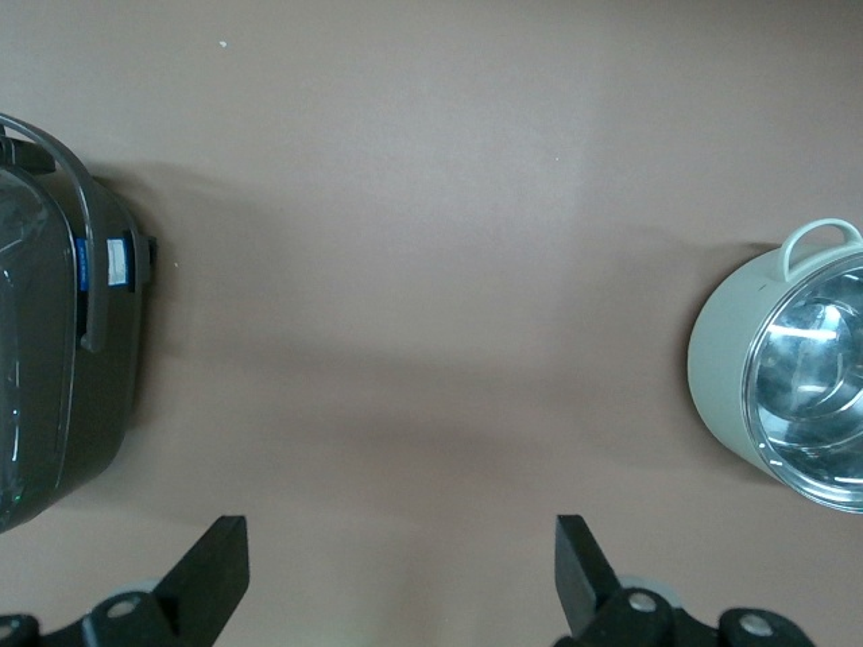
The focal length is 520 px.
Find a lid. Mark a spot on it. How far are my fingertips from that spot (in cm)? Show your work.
Where the fingertips would meet: at (402, 526), depth: about 16.4 cm
Lid: at (804, 374), depth: about 53.6 cm
Forward = object depth - fingertip depth = 53.6 - 16.4 = 37.2 cm
Right of the fingertips: about 39.2 cm
Down from the fingertips: about -1.6 cm
Total distance = sqrt(forward^2 + right^2 + down^2) = sqrt(37.2^2 + 39.2^2 + (-1.6)^2) = 54.1 cm
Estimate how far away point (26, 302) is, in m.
0.42
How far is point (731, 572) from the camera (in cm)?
62.3
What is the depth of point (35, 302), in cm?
42.3
